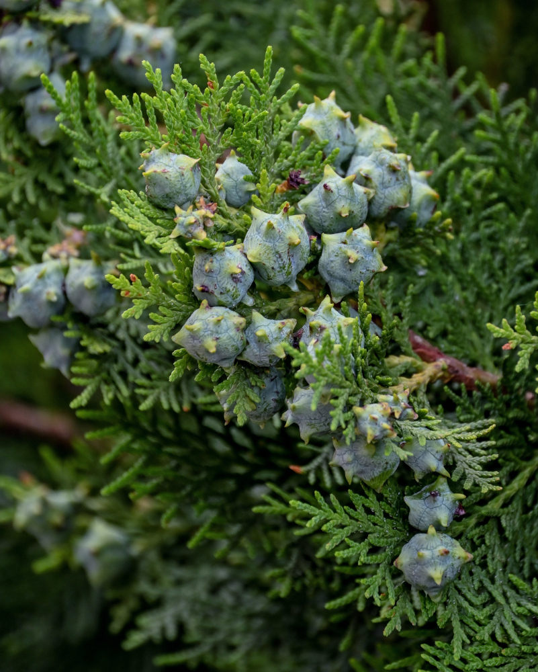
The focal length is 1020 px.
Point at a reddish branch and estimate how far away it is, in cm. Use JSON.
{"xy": [452, 364], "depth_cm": 27.3}
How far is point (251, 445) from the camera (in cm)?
31.3
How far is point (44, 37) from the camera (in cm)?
31.2
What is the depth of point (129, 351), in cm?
29.9
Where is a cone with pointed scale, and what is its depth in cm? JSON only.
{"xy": [277, 246], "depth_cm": 23.5}
